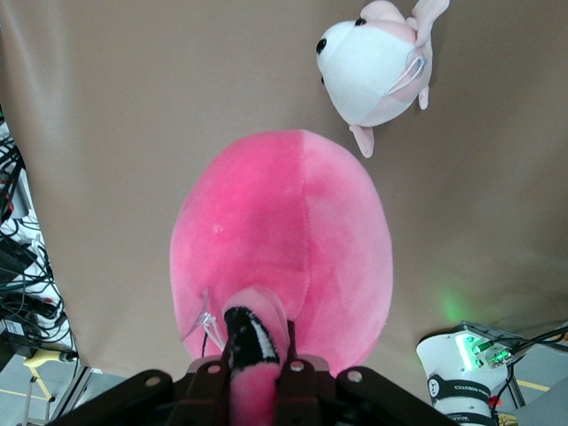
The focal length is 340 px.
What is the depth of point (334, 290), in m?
0.172
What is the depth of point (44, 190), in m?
0.688
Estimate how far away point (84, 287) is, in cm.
89.6
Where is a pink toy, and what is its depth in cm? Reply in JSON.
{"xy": [280, 239], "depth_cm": 17.8}
